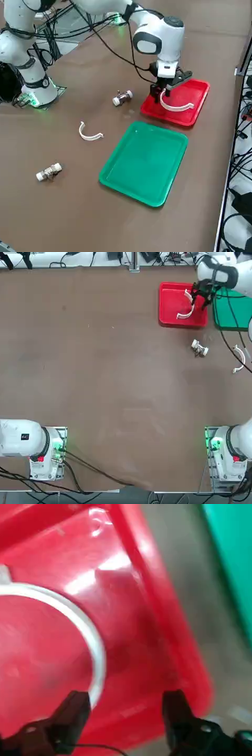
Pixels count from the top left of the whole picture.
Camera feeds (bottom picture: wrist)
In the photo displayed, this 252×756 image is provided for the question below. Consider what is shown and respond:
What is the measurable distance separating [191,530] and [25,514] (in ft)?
0.490

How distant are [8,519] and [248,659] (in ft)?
0.911

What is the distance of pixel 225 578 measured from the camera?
20.6 cm

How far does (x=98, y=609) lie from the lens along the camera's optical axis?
21.9cm

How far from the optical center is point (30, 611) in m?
0.220

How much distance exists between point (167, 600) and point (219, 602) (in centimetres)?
6.8

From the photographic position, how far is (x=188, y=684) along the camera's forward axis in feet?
0.757

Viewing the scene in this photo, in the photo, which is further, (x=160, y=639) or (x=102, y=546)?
(x=160, y=639)

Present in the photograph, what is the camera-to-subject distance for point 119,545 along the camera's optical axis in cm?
20.1

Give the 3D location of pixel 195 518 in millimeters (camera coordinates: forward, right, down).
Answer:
(194, 68, -109)

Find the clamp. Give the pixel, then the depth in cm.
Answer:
(83,627), 21.3 cm

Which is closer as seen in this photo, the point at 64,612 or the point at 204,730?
the point at 204,730

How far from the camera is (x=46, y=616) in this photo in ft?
0.726

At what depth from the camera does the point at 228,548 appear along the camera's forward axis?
181mm

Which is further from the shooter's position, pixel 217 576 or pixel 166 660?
pixel 166 660

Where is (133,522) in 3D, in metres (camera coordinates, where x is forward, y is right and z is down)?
(0.173, 0.006, -0.092)

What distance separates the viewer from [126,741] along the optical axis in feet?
0.747

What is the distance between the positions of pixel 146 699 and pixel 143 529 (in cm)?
18.5
